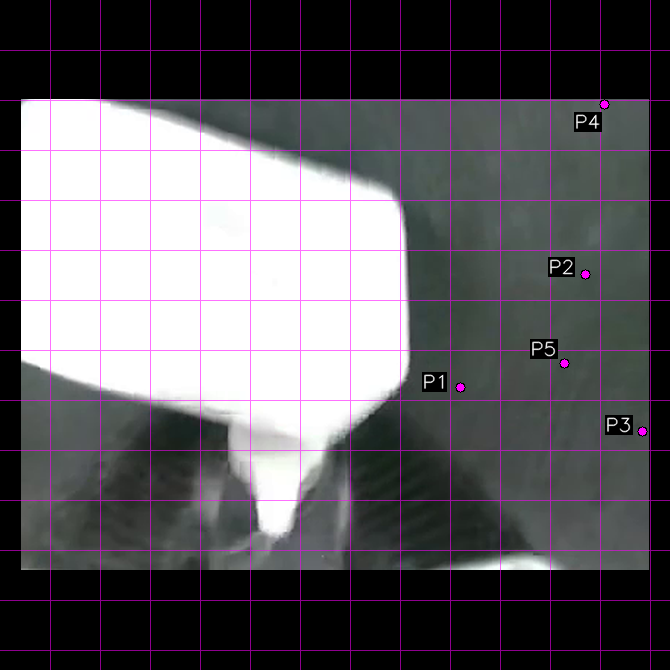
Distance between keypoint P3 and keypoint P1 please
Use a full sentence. The straight-line distance between keypoint P3 and keypoint P1 is 2.9 centimeters.
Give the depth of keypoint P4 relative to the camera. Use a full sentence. Looking through the camera, keypoint P4 is about 7.1 centimeters away.
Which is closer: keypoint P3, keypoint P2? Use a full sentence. Between keypoint P3 and keypoint P2, the lens is nearest to keypoint P2.
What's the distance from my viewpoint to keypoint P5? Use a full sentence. Seen from the camera, keypoint P5 lies at a depth of 10.0 centimeters.
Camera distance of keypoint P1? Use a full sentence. The camera sees keypoint P1 at a depth of 10.8 centimeters.
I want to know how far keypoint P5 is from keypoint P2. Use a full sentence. The direct distance between keypoint P5 and keypoint P2 works out to 1.8 centimeters.
